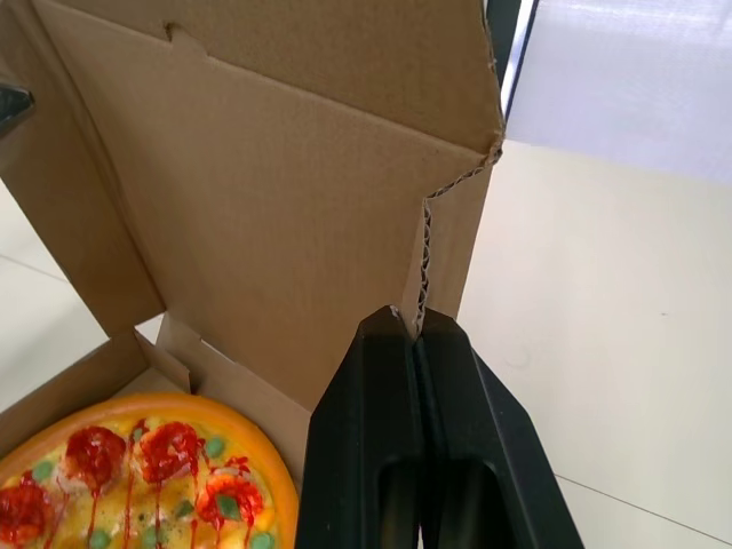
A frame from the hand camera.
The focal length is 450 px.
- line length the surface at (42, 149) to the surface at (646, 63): 710 millimetres
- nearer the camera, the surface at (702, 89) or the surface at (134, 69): the surface at (134, 69)
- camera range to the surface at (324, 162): 115 millimetres
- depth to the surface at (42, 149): 181 millimetres
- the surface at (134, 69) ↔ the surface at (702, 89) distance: 722 millimetres
